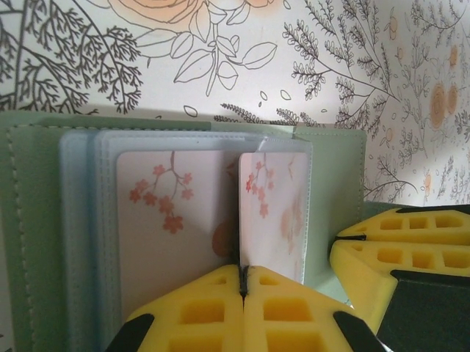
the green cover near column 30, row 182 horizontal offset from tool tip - 5 centimetres to the left.
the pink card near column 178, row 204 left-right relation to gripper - Left.
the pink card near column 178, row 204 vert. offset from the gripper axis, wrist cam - 3 centimetres up.
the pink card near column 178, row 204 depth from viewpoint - 9 centimetres.
